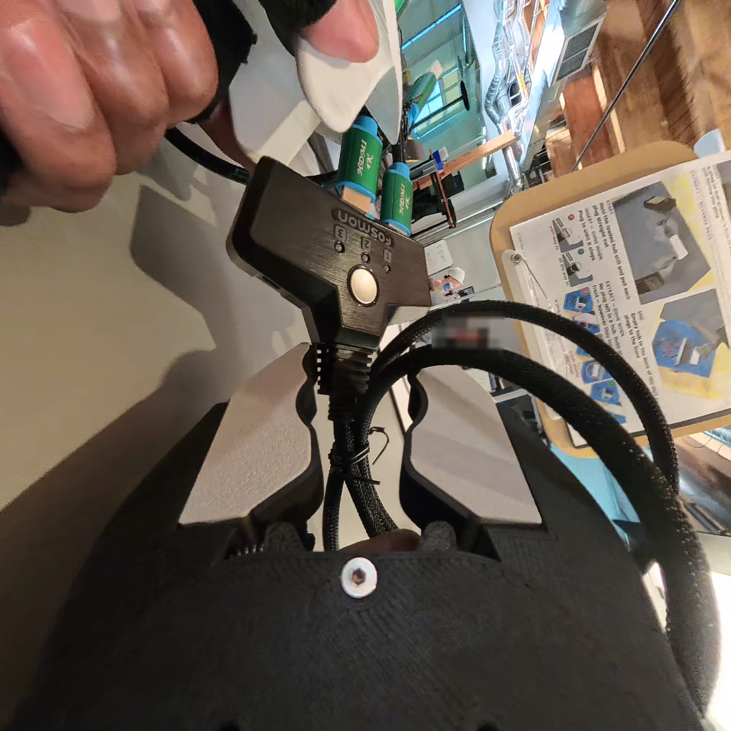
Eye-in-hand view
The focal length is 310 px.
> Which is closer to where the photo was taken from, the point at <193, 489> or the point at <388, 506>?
The point at <193, 489>
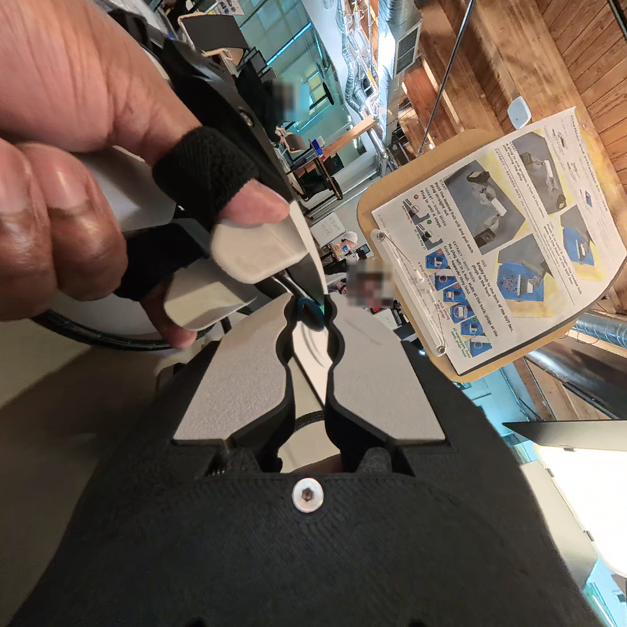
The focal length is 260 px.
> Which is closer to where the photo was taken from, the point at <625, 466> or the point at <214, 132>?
The point at <214, 132>
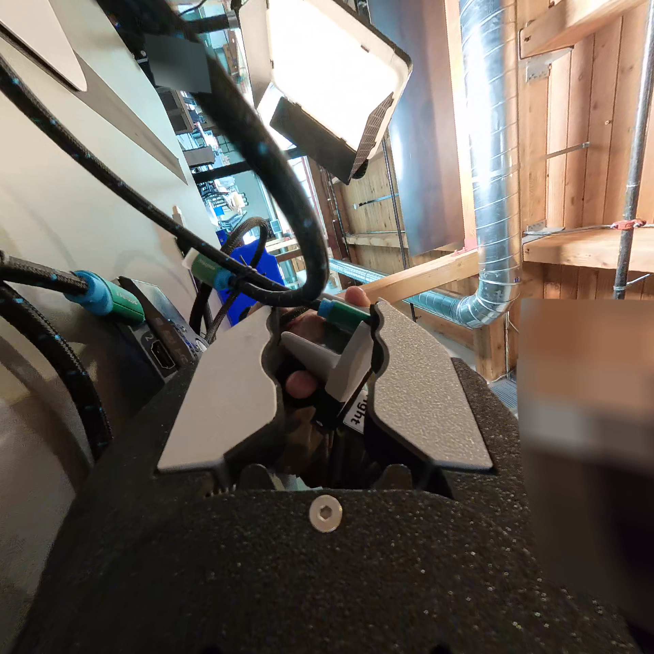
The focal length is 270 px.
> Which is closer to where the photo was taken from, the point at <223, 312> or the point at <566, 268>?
The point at <223, 312>
